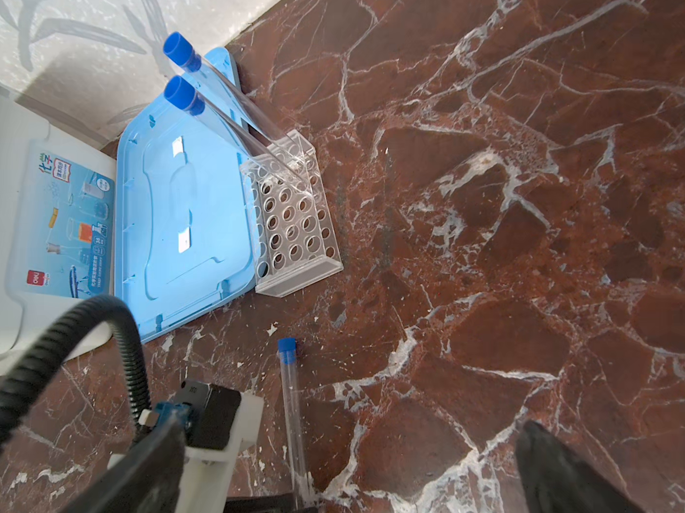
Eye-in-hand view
What is the fingertip distance to the tube at (x=304, y=495) in centimetres? Just the number.
Answer:
23
